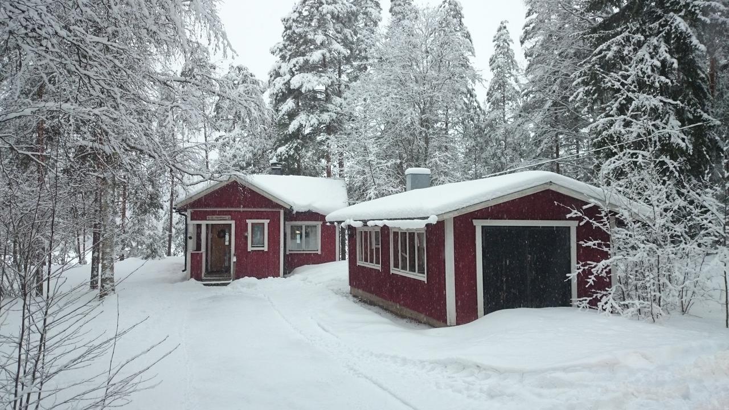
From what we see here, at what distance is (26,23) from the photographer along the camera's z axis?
4.11 m

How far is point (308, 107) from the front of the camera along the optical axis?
2814cm

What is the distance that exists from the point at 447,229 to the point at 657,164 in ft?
19.6

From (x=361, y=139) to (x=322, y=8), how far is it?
9895 millimetres

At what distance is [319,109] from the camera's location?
27.9m

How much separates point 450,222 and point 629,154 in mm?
4429

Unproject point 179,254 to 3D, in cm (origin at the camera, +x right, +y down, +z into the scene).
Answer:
(-1600, 432, 3741)

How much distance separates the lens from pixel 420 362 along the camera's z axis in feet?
22.0

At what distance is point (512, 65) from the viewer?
2817cm

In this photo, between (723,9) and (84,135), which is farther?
(723,9)

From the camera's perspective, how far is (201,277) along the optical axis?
56.6 ft

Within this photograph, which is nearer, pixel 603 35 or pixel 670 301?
pixel 670 301

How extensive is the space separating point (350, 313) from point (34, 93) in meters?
7.76

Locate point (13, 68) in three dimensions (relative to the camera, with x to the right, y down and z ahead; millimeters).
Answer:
(-4298, -1680, 5297)

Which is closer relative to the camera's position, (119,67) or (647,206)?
(119,67)

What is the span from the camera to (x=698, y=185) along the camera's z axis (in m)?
10.6

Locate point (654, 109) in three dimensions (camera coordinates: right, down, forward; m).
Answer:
(7.75, -2.55, 11.56)

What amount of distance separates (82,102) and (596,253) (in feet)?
32.3

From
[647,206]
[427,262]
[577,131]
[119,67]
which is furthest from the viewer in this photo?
[577,131]

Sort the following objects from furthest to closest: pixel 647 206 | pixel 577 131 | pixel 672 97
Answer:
pixel 577 131, pixel 672 97, pixel 647 206

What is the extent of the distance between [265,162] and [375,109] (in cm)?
1140

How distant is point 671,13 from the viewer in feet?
36.8

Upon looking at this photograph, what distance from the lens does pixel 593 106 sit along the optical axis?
50.3ft
